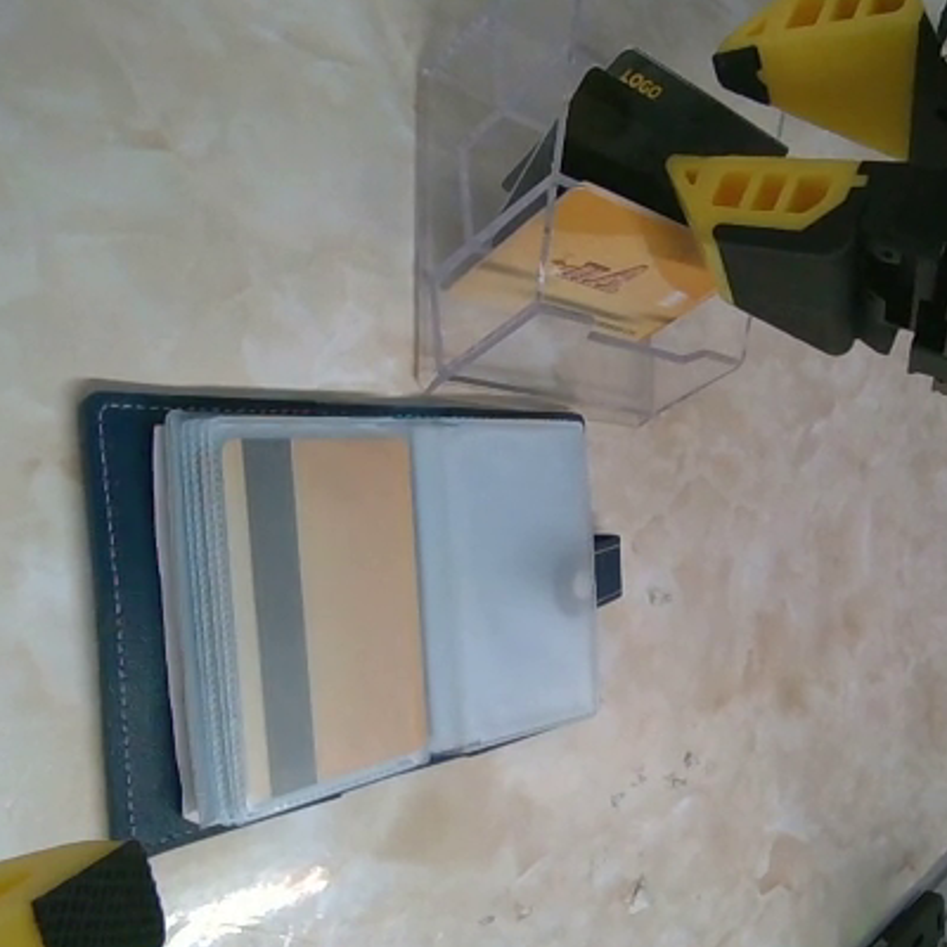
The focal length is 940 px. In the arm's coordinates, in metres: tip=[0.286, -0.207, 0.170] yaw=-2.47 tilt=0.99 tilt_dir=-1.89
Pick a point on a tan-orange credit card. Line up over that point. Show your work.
Tan-orange credit card: at (361, 600)
Spot straight below the gripper: (17, 729)
Offset right in the image ≈ 0.075 m
Offset up in the image ≈ 0.026 m
Image right, in the arm's axes = (cos(yaw), sin(yaw)) = (cos(-2.47), sin(-2.47)) = (-0.783, -0.622)
Image up, in the arm's axes = (-sin(yaw), cos(yaw)) = (0.622, -0.783)
Move = offset right * image right + offset up * image up = 0.075 * (-0.783, -0.622) + 0.026 * (0.622, -0.783) = (-0.043, -0.067) m
Target = tip + move = (0.286, -0.207) + (-0.043, -0.067) = (0.243, -0.274) m
Length of the move = sqrt((-0.043)^2 + (-0.067)^2) = 0.080 m
Lined up to begin with (within 0.02 m)? 0.080 >= 0.02, so no
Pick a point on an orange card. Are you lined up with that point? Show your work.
Orange card: at (619, 275)
Spot straight below the gripper: (17, 729)
Offset right in the image ≈ 0.150 m
Offset up in the image ≈ 0.125 m
Image right, in the arm's axes = (cos(yaw), sin(yaw)) = (cos(-2.47), sin(-2.47)) = (-0.783, -0.622)
Image up, in the arm's axes = (-sin(yaw), cos(yaw)) = (0.622, -0.783)
Move = offset right * image right + offset up * image up = 0.150 * (-0.783, -0.622) + 0.125 * (0.622, -0.783) = (-0.040, -0.191) m
Target = tip + move = (0.286, -0.207) + (-0.040, -0.191) = (0.246, -0.398) m
Length of the move = sqrt((-0.040)^2 + (-0.191)^2) = 0.195 m
Lined up (within 0.02 m)? 0.195 >= 0.02, so no
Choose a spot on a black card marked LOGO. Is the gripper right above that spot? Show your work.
Black card marked LOGO: at (633, 117)
Spot straight below the gripper: (17, 729)
Offset right in the image ≈ 0.128 m
Offset up in the image ≈ 0.159 m
Image right, in the arm's axes = (cos(yaw), sin(yaw)) = (cos(-2.47), sin(-2.47)) = (-0.783, -0.622)
Image up, in the arm's axes = (-sin(yaw), cos(yaw)) = (0.622, -0.783)
Move = offset right * image right + offset up * image up = 0.128 * (-0.783, -0.622) + 0.159 * (0.622, -0.783) = (-0.001, -0.204) m
Target = tip + move = (0.286, -0.207) + (-0.001, -0.204) = (0.285, -0.411) m
Length of the move = sqrt((-0.001)^2 + (-0.204)^2) = 0.204 m
Lined up (within 0.02 m)? 0.204 >= 0.02, so no
